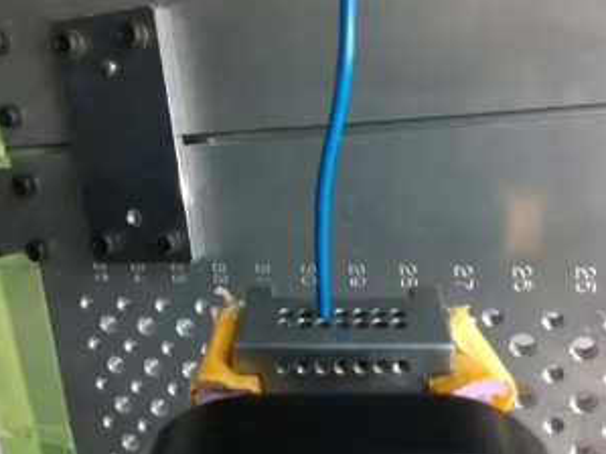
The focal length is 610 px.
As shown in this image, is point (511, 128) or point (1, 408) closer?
point (511, 128)

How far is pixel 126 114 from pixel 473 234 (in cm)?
14.2

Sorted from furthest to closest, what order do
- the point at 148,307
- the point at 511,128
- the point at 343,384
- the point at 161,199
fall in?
the point at 148,307 → the point at 161,199 → the point at 511,128 → the point at 343,384

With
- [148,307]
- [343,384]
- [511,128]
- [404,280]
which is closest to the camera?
[343,384]

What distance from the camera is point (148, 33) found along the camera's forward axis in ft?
0.769

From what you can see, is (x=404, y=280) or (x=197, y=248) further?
(x=197, y=248)

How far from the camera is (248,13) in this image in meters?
0.223

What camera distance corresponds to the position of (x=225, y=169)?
9.50 inches

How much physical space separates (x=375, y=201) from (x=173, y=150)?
8.3 centimetres

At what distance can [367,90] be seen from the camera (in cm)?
21.3

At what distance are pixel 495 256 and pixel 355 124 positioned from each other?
6.8 centimetres

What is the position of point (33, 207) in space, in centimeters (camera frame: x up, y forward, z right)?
(0.8, 28.1, -12.1)

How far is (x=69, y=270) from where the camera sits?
283 mm

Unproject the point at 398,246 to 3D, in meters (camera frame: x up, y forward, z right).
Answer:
(-0.007, 0.222, 0.035)

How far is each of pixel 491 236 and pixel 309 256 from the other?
69mm

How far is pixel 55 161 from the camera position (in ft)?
0.890

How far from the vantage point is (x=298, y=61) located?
0.722 ft

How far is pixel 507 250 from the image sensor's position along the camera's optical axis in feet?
0.683

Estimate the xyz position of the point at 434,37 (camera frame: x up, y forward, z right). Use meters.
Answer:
(0.062, 0.201, 0.043)

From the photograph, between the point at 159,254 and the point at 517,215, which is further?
the point at 159,254

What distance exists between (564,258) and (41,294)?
23.0cm

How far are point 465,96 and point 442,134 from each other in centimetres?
1.4

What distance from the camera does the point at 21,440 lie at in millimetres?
321
